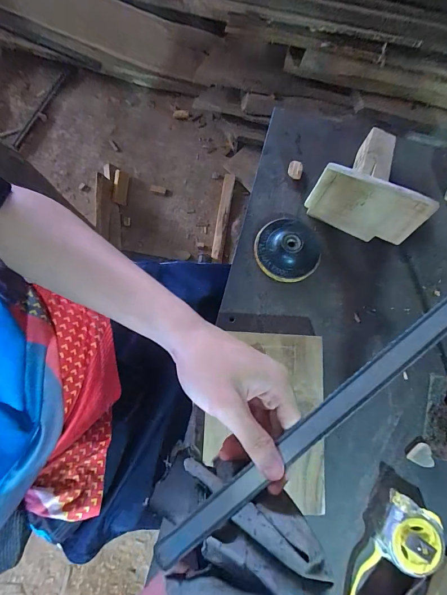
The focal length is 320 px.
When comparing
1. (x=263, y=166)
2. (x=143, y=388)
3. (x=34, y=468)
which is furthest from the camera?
(x=263, y=166)

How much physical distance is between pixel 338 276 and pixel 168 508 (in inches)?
13.34

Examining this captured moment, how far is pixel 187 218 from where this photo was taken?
4.011 ft

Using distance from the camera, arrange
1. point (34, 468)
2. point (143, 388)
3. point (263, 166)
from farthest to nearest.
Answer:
1. point (263, 166)
2. point (143, 388)
3. point (34, 468)

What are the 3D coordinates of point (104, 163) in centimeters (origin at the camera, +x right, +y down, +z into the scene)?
(-45.4, -51.2, 121.1)

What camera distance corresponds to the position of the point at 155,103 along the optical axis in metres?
1.279

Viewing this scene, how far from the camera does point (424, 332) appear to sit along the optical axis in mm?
233

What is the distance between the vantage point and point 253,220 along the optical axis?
45.8 centimetres

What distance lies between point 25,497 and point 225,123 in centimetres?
125.4

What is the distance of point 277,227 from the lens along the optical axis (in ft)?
1.455

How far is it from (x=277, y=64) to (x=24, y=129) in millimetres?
1018

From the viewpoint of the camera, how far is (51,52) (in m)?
1.264

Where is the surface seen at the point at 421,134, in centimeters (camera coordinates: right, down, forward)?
(66.6, -54.7, 106.6)

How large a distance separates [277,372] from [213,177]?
1166mm

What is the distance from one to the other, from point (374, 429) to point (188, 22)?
4.432ft

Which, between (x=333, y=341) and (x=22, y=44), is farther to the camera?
(x=22, y=44)

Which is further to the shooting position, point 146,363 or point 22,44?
point 22,44

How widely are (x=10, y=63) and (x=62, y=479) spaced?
1657 millimetres

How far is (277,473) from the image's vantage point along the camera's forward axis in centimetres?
22.4

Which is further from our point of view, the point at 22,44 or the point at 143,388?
the point at 22,44

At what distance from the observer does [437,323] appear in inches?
9.15

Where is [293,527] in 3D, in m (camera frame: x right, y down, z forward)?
(0.047, 0.153, 0.211)

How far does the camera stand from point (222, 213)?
45.88 inches
